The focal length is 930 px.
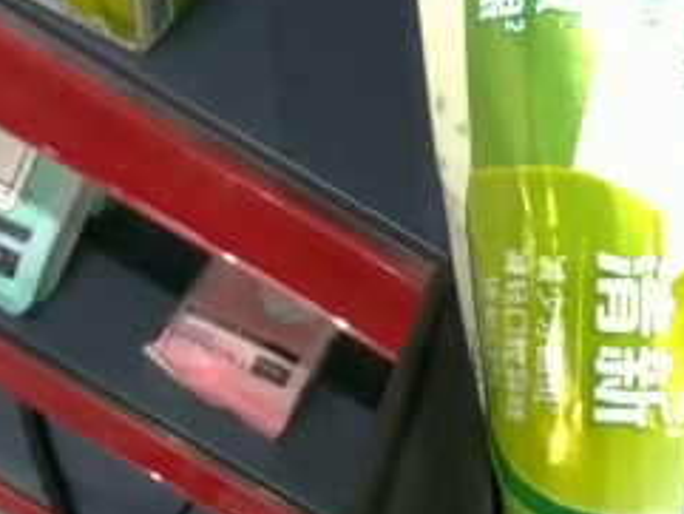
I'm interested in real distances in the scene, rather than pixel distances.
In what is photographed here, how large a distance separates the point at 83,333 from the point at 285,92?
0.45 metres

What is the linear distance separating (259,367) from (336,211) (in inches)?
15.52

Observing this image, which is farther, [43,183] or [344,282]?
[43,183]

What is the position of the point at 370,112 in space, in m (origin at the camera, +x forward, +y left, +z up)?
(0.356, -0.011, 0.053)

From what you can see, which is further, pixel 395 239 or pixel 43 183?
pixel 43 183

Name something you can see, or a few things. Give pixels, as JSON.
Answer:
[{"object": "held green box", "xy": [594, 86]}]

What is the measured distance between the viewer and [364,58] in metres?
0.37

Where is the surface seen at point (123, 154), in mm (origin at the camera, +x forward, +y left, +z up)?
(354, 77, 36)

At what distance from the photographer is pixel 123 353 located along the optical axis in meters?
0.74

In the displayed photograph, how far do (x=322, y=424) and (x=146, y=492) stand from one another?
0.42m

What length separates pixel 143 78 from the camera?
347 millimetres

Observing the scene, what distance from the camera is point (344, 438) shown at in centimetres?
73.4

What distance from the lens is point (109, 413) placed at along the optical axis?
2.395 ft

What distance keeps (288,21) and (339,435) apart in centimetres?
42.7

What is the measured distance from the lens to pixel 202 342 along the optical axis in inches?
28.19

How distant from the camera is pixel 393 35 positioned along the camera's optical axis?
377mm

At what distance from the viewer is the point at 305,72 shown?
36.0 centimetres
